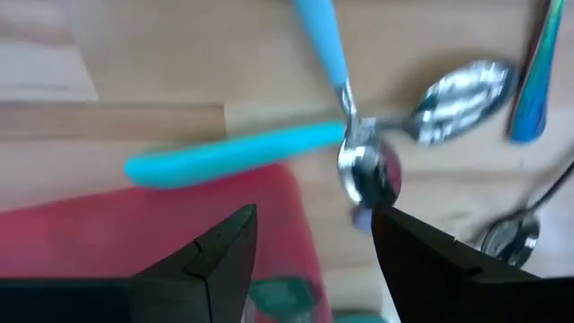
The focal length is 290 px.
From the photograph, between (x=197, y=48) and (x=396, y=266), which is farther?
(x=197, y=48)

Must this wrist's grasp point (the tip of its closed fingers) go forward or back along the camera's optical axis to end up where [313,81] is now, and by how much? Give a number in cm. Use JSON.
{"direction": "forward", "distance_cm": 1.9}

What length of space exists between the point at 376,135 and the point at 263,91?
0.183 ft

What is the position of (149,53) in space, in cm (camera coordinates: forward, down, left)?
(11.4, -4.4, 5.5)

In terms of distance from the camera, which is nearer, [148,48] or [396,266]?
[396,266]

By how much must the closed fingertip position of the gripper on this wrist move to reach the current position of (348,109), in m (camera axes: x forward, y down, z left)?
(0.020, -0.043, -0.016)

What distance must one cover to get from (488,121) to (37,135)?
225 mm

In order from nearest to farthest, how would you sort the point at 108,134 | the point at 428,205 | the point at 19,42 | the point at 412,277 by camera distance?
the point at 412,277 → the point at 19,42 → the point at 108,134 → the point at 428,205

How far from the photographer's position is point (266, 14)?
0.352 feet

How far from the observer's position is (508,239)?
216 millimetres

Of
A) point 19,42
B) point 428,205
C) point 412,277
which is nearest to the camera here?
point 412,277

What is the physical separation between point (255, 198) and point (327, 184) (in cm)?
4.5

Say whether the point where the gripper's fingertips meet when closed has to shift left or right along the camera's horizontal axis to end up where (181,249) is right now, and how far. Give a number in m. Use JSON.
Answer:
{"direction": "left", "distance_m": 0.036}

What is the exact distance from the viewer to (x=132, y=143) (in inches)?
5.68

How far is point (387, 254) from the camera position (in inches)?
3.63

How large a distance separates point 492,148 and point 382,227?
0.379ft

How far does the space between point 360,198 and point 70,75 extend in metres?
0.139

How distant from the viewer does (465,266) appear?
2.39 inches

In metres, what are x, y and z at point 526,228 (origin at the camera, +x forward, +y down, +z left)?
(0.211, 0.047, -0.174)

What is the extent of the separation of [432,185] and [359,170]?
0.249ft

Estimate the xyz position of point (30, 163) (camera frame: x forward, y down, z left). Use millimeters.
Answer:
(149, 0, 134)

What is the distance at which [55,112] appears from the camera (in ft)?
0.423

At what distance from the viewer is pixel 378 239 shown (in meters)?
0.099

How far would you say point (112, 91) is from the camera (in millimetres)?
124

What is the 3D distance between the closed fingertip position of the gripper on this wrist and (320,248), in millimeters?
131

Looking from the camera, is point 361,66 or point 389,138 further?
point 389,138

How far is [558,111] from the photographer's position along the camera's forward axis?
0.492 ft
